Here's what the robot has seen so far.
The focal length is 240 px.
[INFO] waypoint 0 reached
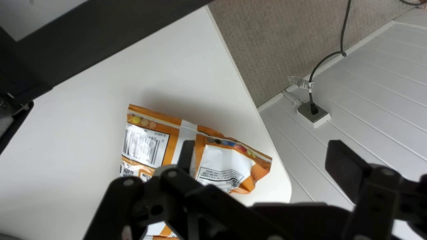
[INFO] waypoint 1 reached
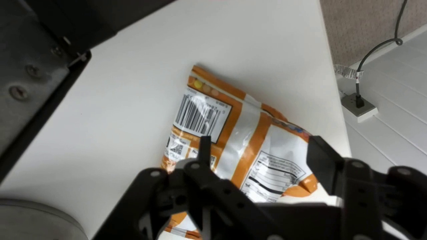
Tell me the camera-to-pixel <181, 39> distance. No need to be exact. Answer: 15 cm
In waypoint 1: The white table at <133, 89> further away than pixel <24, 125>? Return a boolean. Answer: true
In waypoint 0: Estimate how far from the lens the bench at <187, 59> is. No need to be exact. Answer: 19 cm
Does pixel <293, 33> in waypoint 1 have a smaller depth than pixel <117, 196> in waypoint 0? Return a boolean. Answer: false
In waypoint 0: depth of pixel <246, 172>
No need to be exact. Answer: 22 cm
